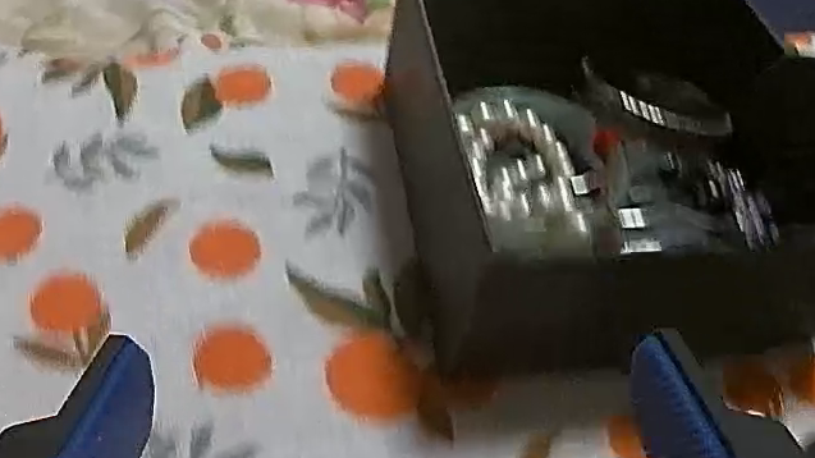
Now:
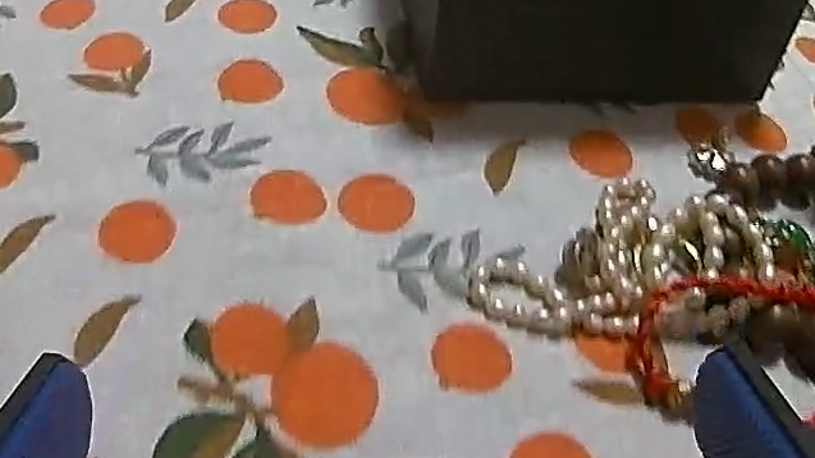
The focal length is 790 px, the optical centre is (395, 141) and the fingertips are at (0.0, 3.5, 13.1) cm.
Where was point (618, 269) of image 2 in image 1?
out of view
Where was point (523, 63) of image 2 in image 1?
[557, 337]
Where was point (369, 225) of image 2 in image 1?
out of view
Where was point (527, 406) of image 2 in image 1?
out of view
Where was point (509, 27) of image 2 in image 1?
[544, 319]
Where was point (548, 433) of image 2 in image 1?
out of view
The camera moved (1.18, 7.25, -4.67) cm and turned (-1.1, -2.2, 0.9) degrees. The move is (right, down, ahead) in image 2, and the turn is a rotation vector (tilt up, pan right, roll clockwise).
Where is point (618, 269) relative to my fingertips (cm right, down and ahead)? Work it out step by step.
Match in image 1: out of view, so can't triangulate
Depth by eye ≈ 19.5 cm
Right of the camera ≈ 5.7 cm
Down from the camera ≈ 3.3 cm
From the fingertips = (right, down, depth) - fingertips = (5.7, 3.3, 19.5) - (0.0, 3.5, 13.1) = (5.7, -0.2, 6.4) cm
Between the fingers? no
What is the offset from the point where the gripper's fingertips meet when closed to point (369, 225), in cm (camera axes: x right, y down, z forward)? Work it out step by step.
Match in image 1: out of view, so can't triangulate
Depth by eye ≈ 21.1 cm
Right of the camera = (x - centre x) * depth / focal length = (369 - 395) * 21.1 / 790 = -0.7 cm
Down from the camera = (y - centre y) * depth / focal length = (225 - 141) * 21.1 / 790 = 2.2 cm
From the fingertips = (right, down, depth) - fingertips = (-0.7, 2.2, 21.1) - (0.0, 3.5, 13.1) = (-0.7, -1.3, 8.0) cm
Between the fingers? no
